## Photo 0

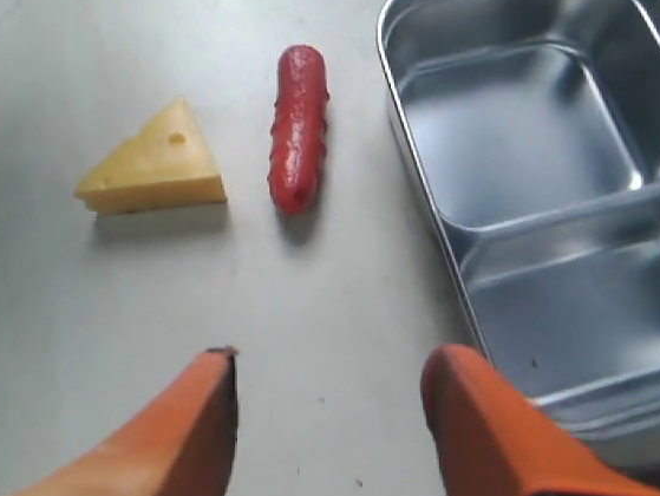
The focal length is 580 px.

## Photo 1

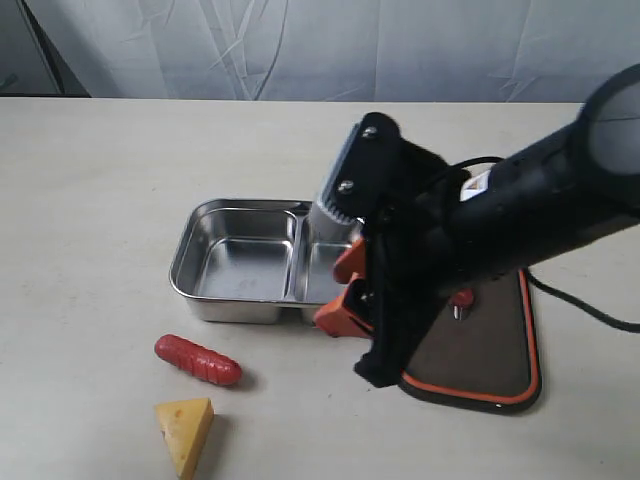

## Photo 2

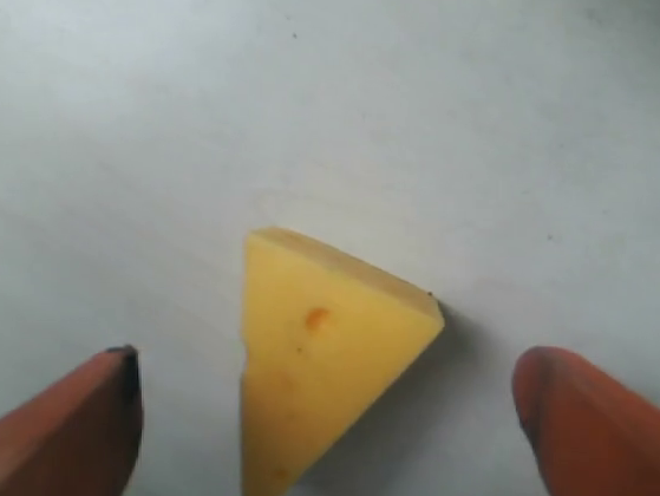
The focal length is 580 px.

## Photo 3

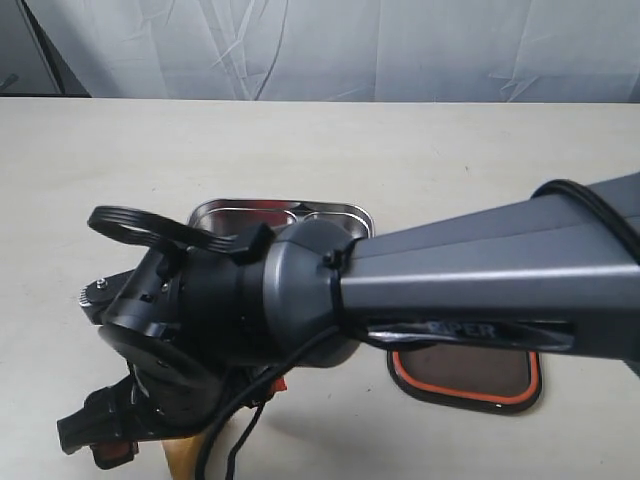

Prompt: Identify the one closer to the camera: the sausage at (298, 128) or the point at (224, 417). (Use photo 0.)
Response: The point at (224, 417)

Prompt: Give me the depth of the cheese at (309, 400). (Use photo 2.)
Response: About 14.1 centimeters

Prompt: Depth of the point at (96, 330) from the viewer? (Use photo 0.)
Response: About 29.5 centimeters

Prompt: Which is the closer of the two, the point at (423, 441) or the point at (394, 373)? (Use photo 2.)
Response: The point at (394, 373)

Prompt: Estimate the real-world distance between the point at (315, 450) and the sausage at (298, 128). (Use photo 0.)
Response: About 16.0 centimeters

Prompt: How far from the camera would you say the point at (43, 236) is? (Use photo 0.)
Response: About 30.9 centimeters

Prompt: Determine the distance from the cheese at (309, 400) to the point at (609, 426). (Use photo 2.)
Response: About 7.0 centimeters

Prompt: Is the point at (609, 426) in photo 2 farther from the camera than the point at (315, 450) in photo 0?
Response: No

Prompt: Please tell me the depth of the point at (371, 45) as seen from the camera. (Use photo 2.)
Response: About 16.1 centimeters

